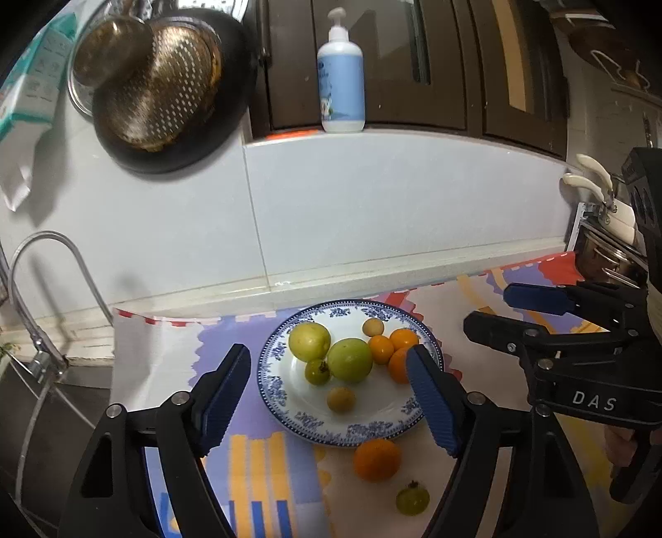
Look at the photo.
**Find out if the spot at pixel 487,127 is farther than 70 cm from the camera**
no

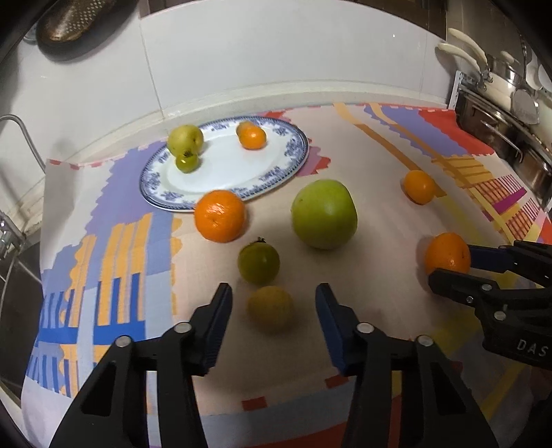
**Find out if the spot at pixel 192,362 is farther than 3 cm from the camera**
yes

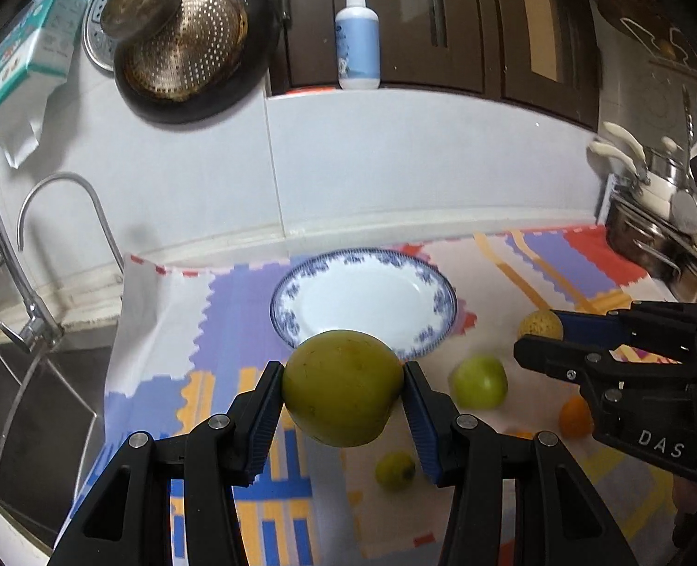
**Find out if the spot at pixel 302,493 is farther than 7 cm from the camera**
yes

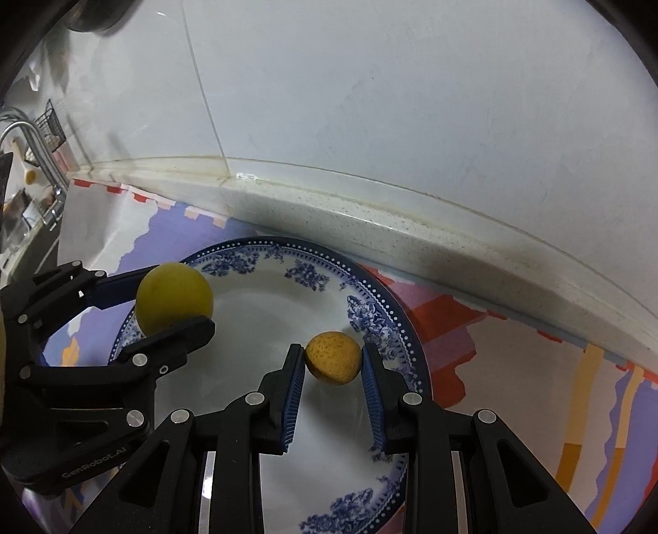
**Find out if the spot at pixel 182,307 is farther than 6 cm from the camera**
yes

